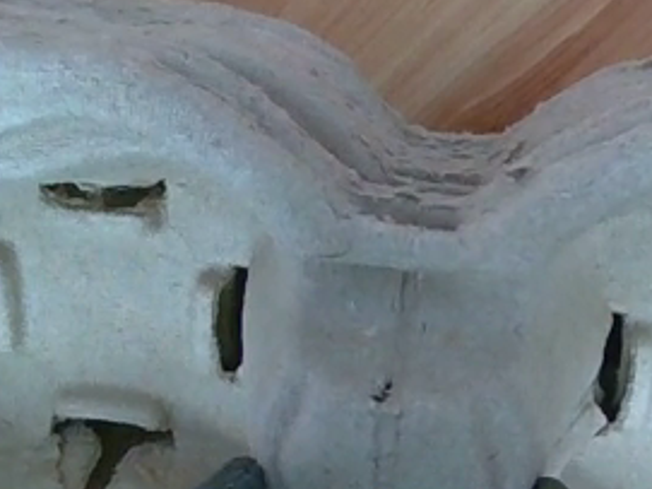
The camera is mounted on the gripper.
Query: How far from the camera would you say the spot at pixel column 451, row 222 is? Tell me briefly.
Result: It's roughly 12.6 centimeters from the lens.
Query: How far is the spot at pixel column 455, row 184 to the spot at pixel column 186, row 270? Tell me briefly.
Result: I'd say 5.7 centimeters.
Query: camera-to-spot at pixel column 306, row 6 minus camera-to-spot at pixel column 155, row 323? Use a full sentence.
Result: The spot at pixel column 306, row 6 is 2.9 centimeters farther back.
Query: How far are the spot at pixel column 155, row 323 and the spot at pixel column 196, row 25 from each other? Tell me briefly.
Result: About 5.6 centimeters.
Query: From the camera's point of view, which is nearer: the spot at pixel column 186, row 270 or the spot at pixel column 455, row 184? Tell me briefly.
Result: the spot at pixel column 455, row 184
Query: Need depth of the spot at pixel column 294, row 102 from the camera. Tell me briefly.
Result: Somewhere near 13.7 centimeters.
